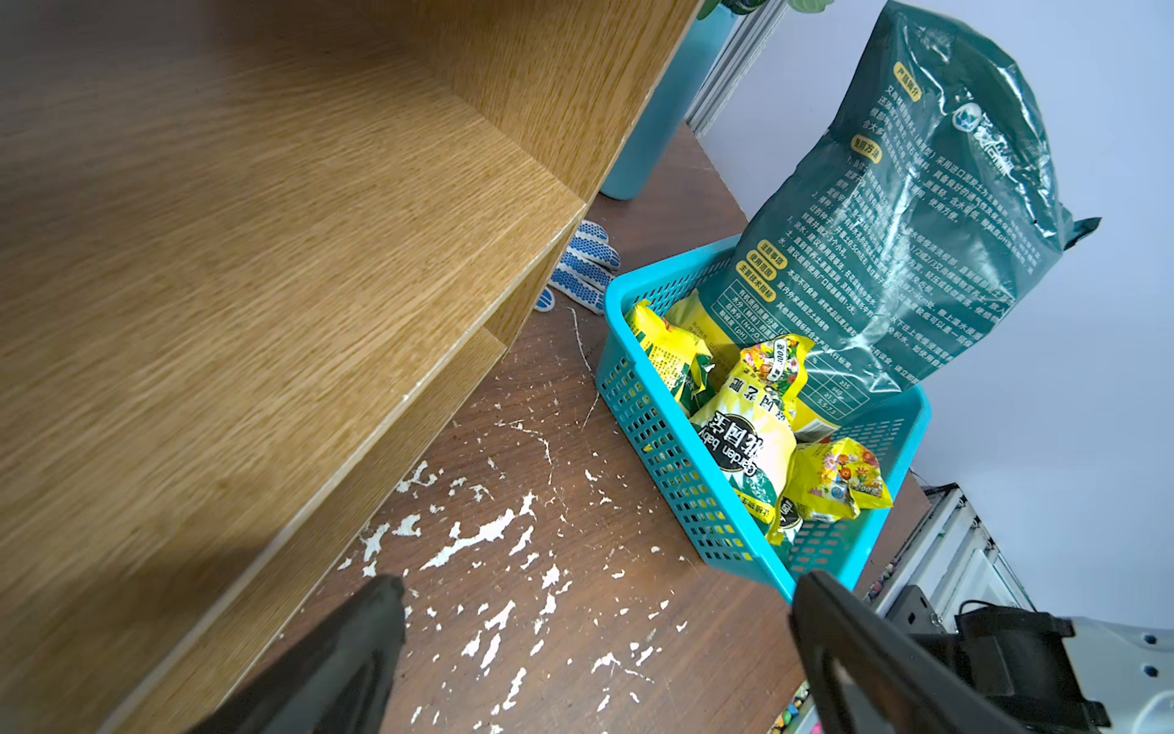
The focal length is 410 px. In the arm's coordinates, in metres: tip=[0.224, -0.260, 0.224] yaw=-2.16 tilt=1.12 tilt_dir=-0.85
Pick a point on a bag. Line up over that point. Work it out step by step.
Bag: at (915, 225)
Spot straight below the gripper: (430, 633)
Offset right in the image ~ 0.262 m
Offset up in the image ~ 0.239 m
Image right, in the arm's axes = (cos(yaw), sin(yaw)) = (cos(-2.16), sin(-2.16)) = (-0.556, -0.831)
Image up, in the arm's axes = (-sin(yaw), cos(yaw)) = (0.831, -0.556)
Move = offset right * image right + offset up * image up = 0.262 * (-0.556, -0.831) + 0.239 * (0.831, -0.556) = (0.053, -0.351) m
New position = tip + move = (0.224, -0.260) + (0.053, -0.351) = (0.277, -0.611) m
Length of the move = sqrt(0.053**2 + (-0.351)**2) = 0.355 m
Already lined up (within 0.02 m)? 0.355 >= 0.02, so no
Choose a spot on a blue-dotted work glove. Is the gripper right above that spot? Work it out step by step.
Blue-dotted work glove: at (589, 266)
Spot straight below the gripper: (430, 633)
Offset right in the image ~ 0.099 m
Offset up in the image ~ 0.323 m
Image right, in the arm's axes = (cos(yaw), sin(yaw)) = (cos(-2.16), sin(-2.16)) = (-0.556, -0.831)
Image up, in the arm's axes = (-sin(yaw), cos(yaw)) = (0.831, -0.556)
Move = offset right * image right + offset up * image up = 0.099 * (-0.556, -0.831) + 0.323 * (0.831, -0.556) = (0.213, -0.262) m
New position = tip + move = (0.224, -0.260) + (0.213, -0.262) = (0.437, -0.522) m
Length of the move = sqrt(0.213**2 + (-0.262)**2) = 0.338 m
Lined up (within 0.02 m)? 0.338 >= 0.02, so no
